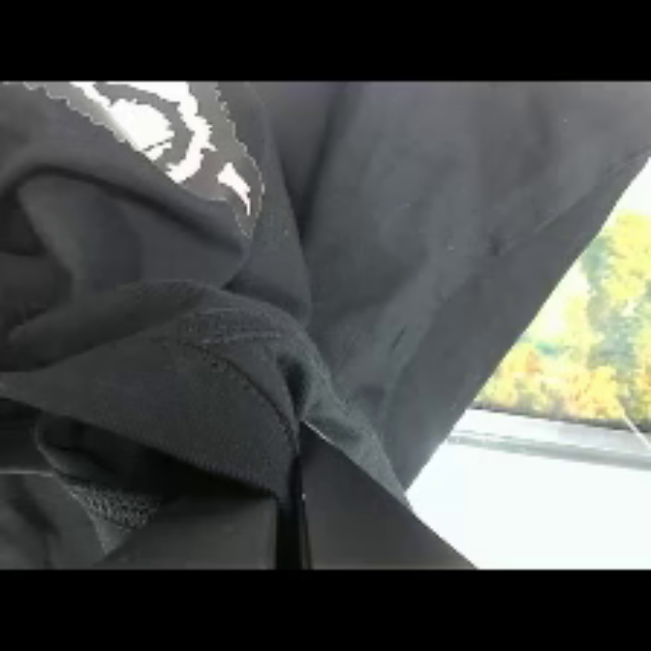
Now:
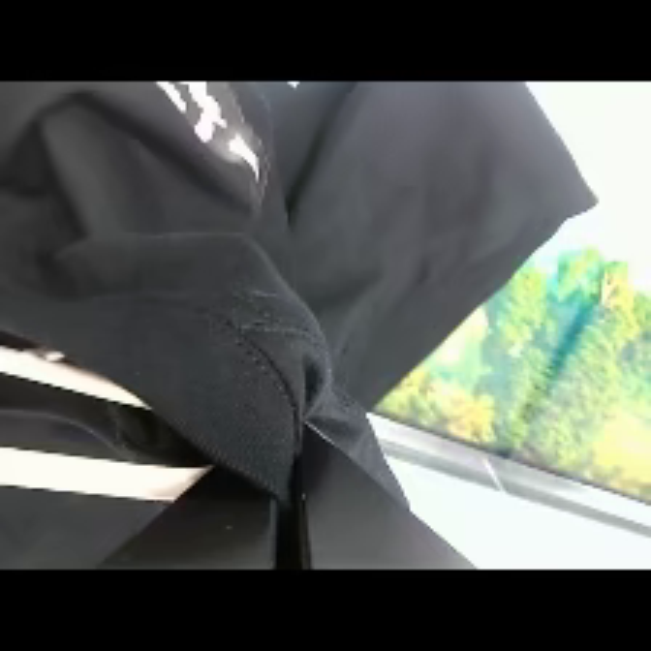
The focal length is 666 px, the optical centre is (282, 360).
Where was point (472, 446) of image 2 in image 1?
[598, 424]
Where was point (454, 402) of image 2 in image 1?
[568, 380]
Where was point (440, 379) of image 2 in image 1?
[545, 357]
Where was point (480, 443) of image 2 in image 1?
[608, 420]
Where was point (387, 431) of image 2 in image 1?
[492, 423]
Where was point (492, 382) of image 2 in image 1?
[608, 349]
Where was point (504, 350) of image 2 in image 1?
[615, 312]
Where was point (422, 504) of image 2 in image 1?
[552, 497]
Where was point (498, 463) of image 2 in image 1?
[633, 439]
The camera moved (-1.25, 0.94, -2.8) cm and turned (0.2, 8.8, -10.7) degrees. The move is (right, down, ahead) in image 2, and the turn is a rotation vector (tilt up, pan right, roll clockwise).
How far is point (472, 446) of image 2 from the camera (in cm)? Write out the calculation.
Same point in image 1: (598, 424)
Lens distortion: small
With the camera's turn undone = (598, 424) rotated by (-0.2, -8.8, 10.7) degrees = (465, 468)
Disparity in y = 468 - 446 = 22 px
Pixels from centre = 468 - 360 = 108 px
Depth = (focal length * move down - pixels from centre * move ahead) / disparity = (666 * 0.94 - 108 * (-2.8)) / 22 = (626.04 - (-302.4)) / 22 = 928.44 / 22 = 42.2 cm
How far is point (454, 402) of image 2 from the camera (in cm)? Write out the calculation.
Same point in image 1: (568, 380)
Lens distortion: small
With the camera's turn undone = (568, 380) rotated by (-0.2, -8.8, 10.7) degrees = (446, 422)
Disparity in y = 422 - 402 = 20 px
Pixels from centre = 422 - 360 = 62 px
Depth = (focal length * move down - pixels from centre * move ahead) / disparity = (666 * 0.94 - 62 * (-2.8)) / 20 = (626.04 - (-173.6)) / 20 = 799.64 / 20 = 40.0 cm
